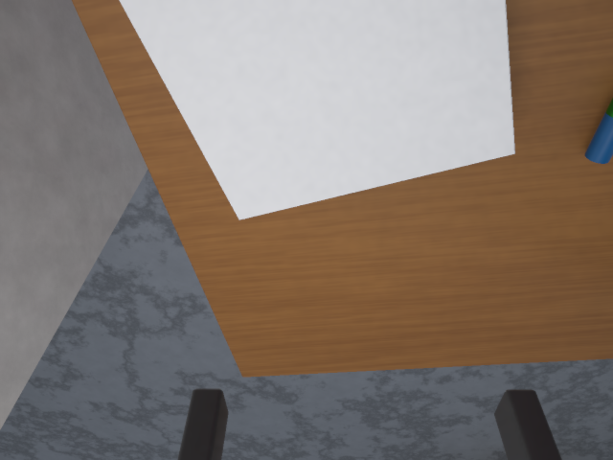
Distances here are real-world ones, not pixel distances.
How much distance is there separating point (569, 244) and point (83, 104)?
85.4cm

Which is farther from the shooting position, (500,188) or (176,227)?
(176,227)

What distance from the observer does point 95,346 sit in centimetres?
202.7

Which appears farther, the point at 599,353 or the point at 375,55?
the point at 599,353

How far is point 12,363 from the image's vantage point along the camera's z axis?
667mm

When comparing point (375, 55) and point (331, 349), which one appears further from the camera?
point (331, 349)

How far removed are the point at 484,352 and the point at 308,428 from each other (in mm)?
2058

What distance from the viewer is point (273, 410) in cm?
230.5

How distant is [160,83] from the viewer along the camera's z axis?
0.359m

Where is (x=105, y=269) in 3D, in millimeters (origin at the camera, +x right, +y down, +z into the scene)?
(-736, 146, 1708)

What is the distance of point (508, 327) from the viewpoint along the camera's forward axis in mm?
526

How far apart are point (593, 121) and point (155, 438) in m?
2.736

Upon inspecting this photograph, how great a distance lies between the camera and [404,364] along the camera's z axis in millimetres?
583

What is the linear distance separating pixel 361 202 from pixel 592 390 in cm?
215.5

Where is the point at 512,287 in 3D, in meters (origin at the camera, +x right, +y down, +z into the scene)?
(0.215, 0.060, 0.485)

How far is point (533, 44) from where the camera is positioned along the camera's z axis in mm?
327

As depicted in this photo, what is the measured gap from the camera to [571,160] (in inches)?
15.13

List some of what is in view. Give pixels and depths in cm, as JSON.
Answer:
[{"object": "box", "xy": [332, 90], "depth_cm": 29.8}]
